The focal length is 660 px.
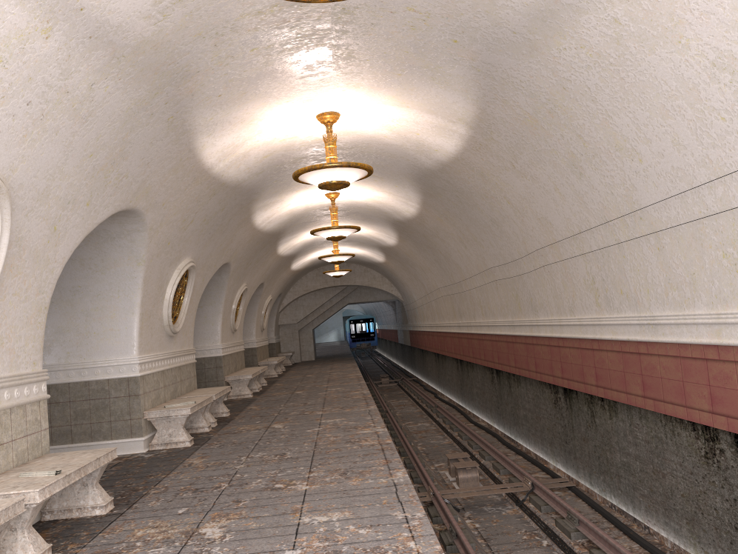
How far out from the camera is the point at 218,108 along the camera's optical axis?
6.82 metres

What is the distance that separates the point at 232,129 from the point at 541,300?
490 cm

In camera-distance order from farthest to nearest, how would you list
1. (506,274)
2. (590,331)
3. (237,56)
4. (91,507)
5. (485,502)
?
(506,274) → (485,502) → (590,331) → (237,56) → (91,507)

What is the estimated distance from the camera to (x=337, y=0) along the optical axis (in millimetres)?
3766

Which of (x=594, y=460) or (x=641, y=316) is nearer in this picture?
(x=641, y=316)

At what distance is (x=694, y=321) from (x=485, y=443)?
6.37 meters

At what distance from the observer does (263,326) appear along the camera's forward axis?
2217cm

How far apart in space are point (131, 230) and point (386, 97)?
11.2 ft

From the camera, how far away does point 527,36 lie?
5247 millimetres

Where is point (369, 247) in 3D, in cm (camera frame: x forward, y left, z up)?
(2092, -2, 95)

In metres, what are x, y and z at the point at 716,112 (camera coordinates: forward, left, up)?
(4.33, -2.29, 1.08)

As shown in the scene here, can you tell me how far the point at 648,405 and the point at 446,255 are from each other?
833cm

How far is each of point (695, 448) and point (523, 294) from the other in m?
4.62

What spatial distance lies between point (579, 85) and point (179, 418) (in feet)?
20.7

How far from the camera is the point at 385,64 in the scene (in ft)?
21.7

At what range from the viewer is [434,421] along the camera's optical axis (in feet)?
53.4

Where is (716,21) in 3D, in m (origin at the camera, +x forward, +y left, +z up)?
(3.82, -2.03, 1.49)

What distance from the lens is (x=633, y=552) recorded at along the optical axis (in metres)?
6.28

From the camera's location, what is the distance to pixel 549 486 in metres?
8.52

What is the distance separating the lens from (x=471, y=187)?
9.55m

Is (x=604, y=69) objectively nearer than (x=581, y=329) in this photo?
Yes

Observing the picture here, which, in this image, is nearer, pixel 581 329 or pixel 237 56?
pixel 237 56

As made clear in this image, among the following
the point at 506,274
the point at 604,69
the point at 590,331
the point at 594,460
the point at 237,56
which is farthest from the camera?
the point at 506,274
